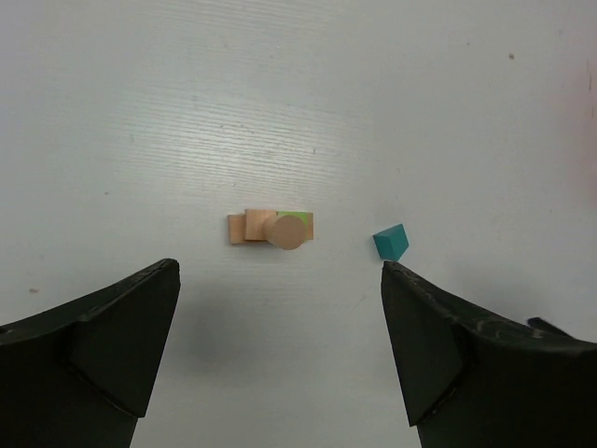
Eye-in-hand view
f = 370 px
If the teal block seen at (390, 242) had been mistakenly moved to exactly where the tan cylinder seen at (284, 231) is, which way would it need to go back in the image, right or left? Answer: right
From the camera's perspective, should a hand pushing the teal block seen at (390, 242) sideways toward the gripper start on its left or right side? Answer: right
